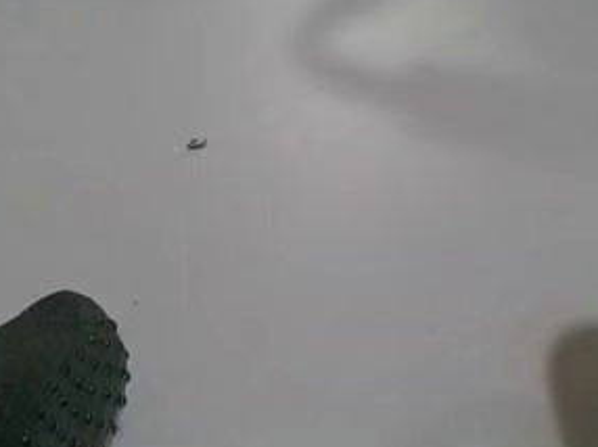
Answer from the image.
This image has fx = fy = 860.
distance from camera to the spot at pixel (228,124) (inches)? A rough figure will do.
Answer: It's about 5 in away.
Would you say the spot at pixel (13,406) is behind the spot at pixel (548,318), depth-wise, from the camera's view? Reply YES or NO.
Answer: NO
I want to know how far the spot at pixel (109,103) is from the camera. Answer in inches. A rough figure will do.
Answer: 6 in from the camera.
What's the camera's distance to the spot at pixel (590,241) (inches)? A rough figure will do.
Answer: 5 in, roughly.
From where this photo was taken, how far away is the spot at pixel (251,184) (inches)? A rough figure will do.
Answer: Close to 5 in.
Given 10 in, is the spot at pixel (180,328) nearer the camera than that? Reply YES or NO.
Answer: YES
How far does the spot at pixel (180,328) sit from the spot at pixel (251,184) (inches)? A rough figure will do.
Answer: About 1 in, straight-line.
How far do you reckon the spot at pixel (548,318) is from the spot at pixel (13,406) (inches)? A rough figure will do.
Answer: Close to 3 in.
